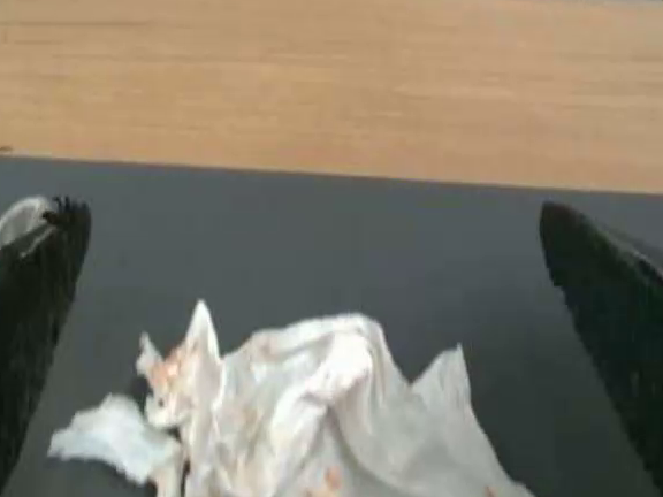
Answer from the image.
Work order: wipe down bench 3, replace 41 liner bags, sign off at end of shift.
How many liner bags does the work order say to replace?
41 liner bags
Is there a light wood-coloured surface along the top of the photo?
Yes, there is.
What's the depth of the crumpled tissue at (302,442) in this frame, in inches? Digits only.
6.9
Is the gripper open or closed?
It is open.
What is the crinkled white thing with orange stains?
It looks like a used, crumpled tissue or paper napkin.
